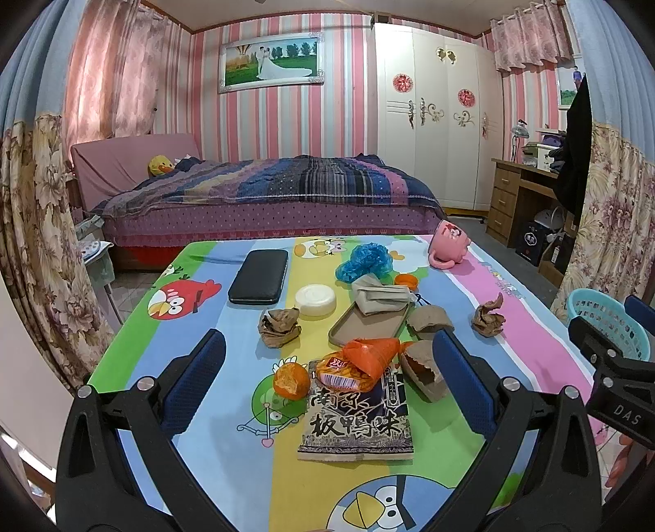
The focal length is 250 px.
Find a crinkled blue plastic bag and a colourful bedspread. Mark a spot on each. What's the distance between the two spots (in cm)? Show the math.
Crinkled blue plastic bag: at (371, 257), depth ≈ 40.1 cm
Colourful bedspread: at (360, 180), depth ≈ 119.5 cm
Offset in the image plane ≈ 40.0 cm
Depth offset = 119.5 - 40.1 = 79.4 cm
Straight-line distance = sqrt(offset in the image plane^2 + depth offset^2) = sqrt(40.0^2 + 79.4^2) = 88.9 cm
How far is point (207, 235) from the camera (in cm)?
122.5
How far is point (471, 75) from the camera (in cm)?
189.3
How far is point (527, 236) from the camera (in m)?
1.585
